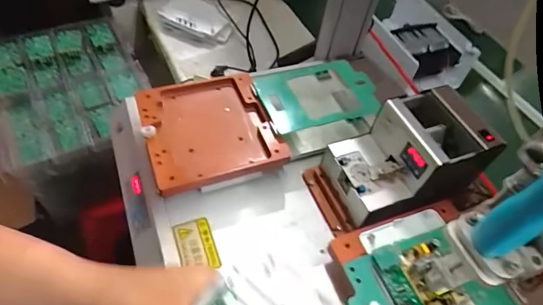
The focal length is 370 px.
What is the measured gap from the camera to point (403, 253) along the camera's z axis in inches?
18.53

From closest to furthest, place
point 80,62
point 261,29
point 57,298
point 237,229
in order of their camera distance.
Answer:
point 57,298 < point 237,229 < point 261,29 < point 80,62

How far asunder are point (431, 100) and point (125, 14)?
96.1 cm

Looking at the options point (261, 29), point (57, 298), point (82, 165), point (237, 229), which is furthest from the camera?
point (261, 29)

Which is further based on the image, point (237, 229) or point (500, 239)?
point (237, 229)

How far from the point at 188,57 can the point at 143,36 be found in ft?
0.71

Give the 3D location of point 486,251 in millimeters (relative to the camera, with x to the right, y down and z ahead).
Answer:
(182, 84, 315)

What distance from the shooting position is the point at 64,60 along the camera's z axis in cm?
103.4

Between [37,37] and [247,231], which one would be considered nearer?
[247,231]

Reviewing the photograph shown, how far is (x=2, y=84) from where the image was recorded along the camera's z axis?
91.8 centimetres

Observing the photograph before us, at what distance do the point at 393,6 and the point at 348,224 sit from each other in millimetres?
810

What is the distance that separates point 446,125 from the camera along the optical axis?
1.736ft

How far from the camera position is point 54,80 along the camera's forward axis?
977mm

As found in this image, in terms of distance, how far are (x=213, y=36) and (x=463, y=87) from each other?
2.210 feet

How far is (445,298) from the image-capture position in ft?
1.42

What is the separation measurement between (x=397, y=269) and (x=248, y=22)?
65.1 centimetres

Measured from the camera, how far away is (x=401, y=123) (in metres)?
0.51

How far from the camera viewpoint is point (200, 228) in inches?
21.38

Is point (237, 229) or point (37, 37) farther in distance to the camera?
point (37, 37)

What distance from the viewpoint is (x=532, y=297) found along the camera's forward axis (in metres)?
0.53

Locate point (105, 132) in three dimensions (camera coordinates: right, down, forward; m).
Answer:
(-0.395, -0.048, 0.888)

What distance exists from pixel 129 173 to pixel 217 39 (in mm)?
532

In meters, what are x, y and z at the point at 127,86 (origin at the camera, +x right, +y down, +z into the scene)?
(-0.376, -0.174, 0.977)
